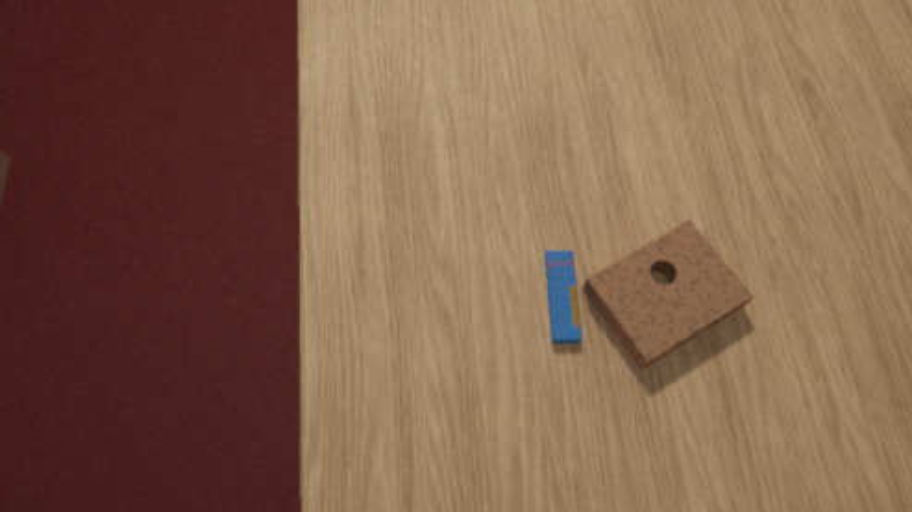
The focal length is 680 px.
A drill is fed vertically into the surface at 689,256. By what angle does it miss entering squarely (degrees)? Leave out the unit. 0
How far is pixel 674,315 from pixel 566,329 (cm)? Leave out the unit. 6
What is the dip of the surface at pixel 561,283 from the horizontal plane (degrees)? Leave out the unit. 0
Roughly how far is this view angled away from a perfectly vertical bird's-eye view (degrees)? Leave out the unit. 26
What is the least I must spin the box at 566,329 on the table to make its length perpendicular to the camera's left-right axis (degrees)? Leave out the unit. 1
